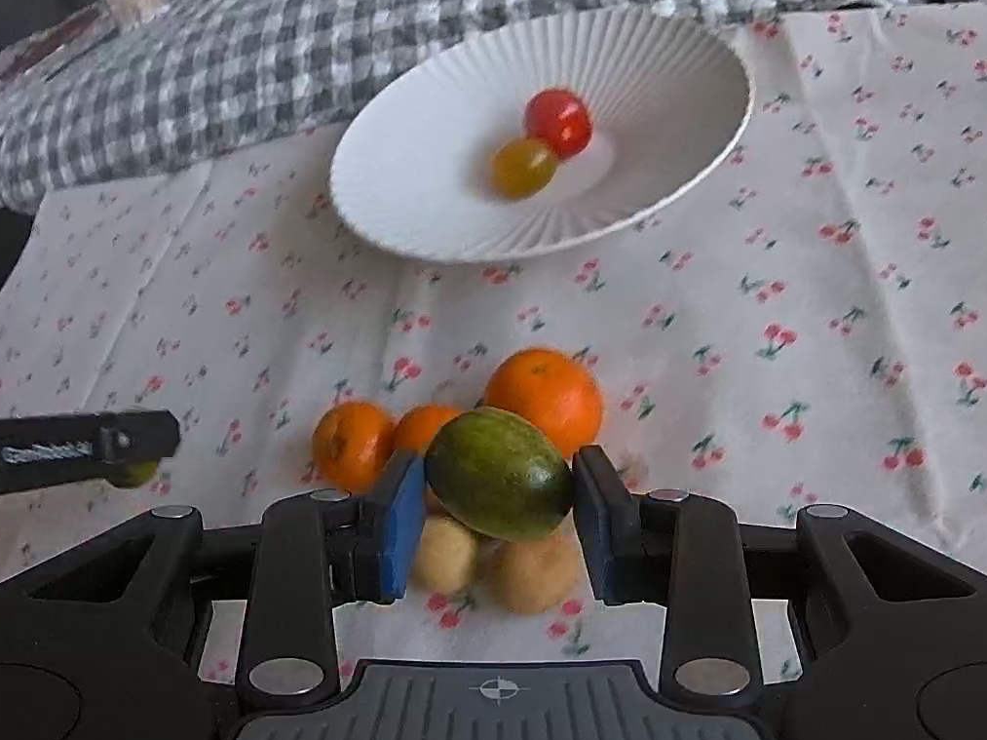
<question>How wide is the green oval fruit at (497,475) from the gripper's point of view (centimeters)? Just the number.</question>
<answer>3</answer>
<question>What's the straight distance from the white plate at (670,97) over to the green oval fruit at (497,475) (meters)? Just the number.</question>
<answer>0.28</answer>
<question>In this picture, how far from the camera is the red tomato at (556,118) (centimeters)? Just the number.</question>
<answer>35</answer>
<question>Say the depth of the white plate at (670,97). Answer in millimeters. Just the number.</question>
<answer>359</answer>
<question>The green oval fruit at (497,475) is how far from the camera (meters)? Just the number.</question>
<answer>0.13</answer>
